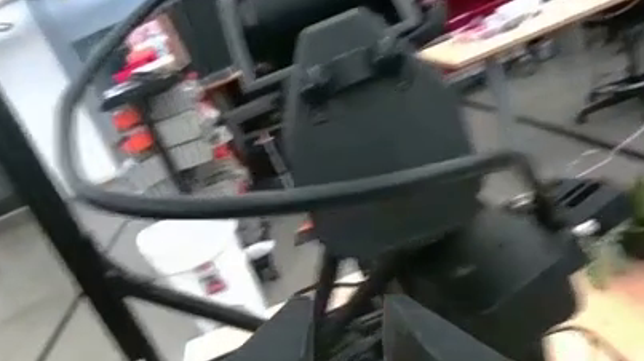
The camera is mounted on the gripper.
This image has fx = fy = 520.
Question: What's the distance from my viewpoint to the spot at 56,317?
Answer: 3.34 meters.

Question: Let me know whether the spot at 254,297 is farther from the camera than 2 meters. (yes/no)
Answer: Yes.

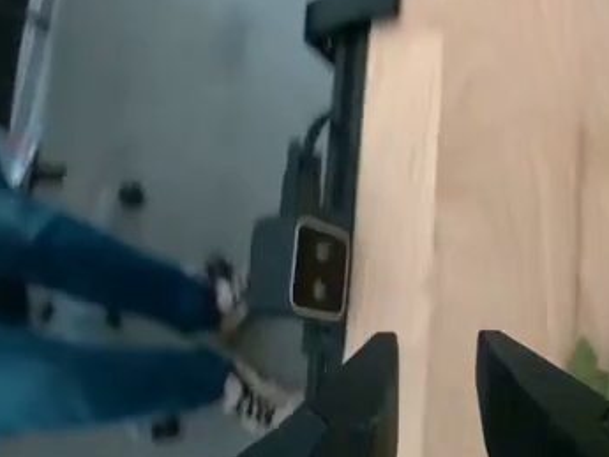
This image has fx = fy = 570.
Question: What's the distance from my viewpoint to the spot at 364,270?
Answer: 0.29 meters.

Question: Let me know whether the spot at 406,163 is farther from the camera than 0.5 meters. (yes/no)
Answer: No.

